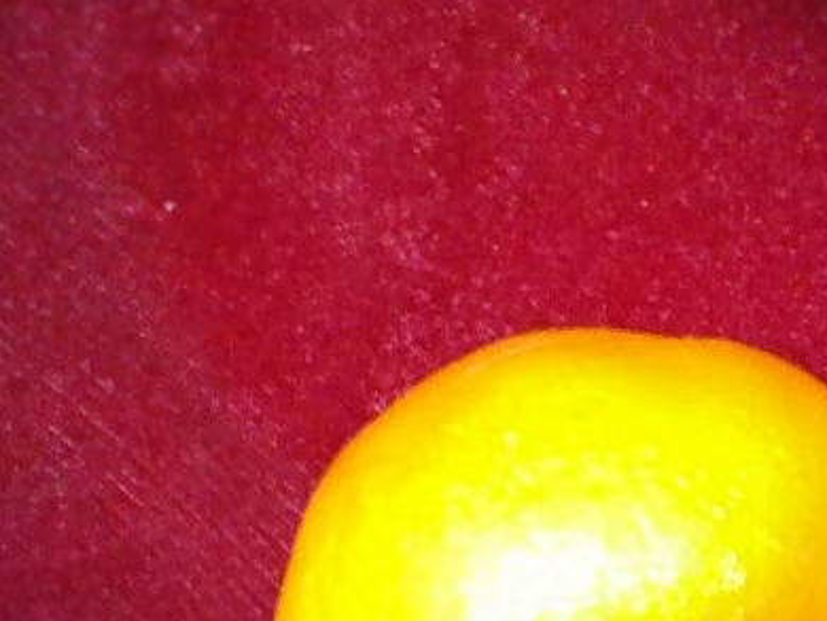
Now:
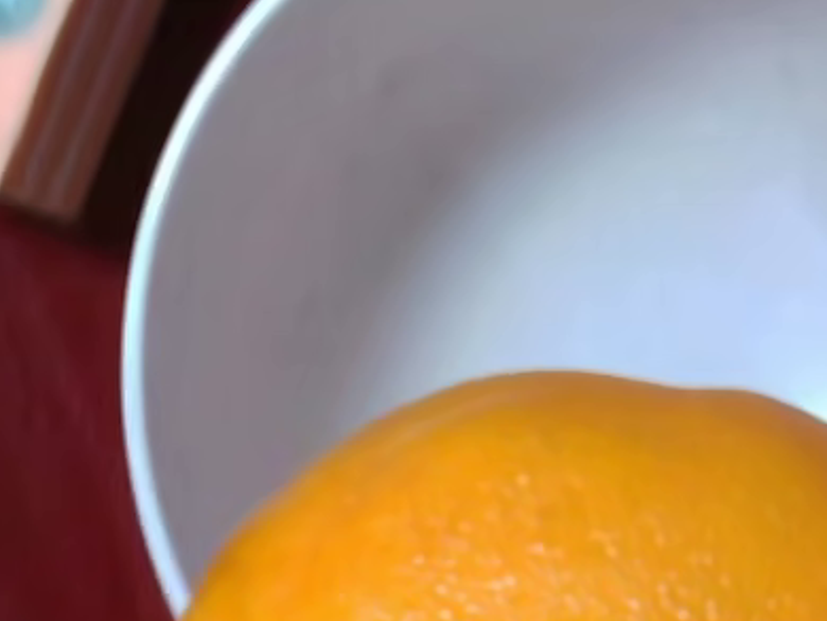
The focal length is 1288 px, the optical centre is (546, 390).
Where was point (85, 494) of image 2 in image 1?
out of view
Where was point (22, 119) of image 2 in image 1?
out of view
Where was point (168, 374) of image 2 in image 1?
out of view
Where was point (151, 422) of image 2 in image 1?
out of view
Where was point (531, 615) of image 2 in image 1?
moved
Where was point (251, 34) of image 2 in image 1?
out of view
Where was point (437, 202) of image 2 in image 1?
out of view
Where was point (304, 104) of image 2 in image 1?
out of view
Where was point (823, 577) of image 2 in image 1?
moved
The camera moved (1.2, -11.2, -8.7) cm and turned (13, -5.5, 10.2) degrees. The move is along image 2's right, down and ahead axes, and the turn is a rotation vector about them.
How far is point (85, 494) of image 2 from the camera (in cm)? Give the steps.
Same point in image 1: out of view, so can't triangulate
Estimated depth ≈ 25.2 cm
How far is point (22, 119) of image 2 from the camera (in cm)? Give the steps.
Same point in image 1: out of view, so can't triangulate
Estimated depth ≈ 22.1 cm
